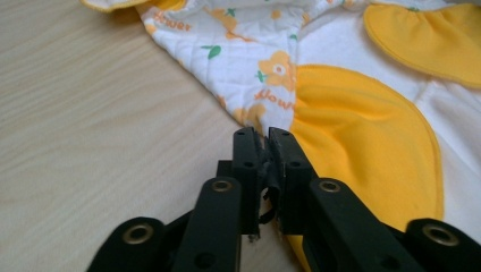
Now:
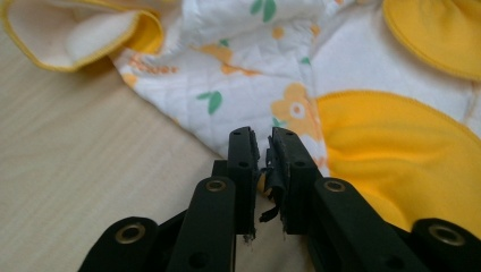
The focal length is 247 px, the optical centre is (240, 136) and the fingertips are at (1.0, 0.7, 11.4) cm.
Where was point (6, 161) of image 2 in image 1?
[59, 150]
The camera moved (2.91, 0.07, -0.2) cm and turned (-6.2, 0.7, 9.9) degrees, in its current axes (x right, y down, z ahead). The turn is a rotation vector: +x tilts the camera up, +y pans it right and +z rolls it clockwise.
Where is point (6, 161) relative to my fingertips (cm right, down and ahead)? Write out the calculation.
Match in image 1: (59, 150)
Lens distortion: small
Without the rotation = (59, 150) rotated by (6.2, -0.7, -9.9) degrees = (58, 155)
Shift in x = 58 − 6 = 52 px
Pixels from centre = 58 − 240 = -182 px
Depth = (focal length × move right − pixels from centre × move ahead) / shift = (247 × 2.91 − (-182) × (-0.2)) / 52 = (718.77 − 36.4) / 52 = 682.37 / 52 = 13.1 cm
Right of the camera ≈ -12.6 cm
Down from the camera ≈ 1.4 cm
From the fingertips = (right, down, depth) − fingertips = (-12.6, 1.4, 13.1) − (1.0, 0.7, 11.4) = (-13.6, 0.7, 1.7) cm
Between the fingers? no
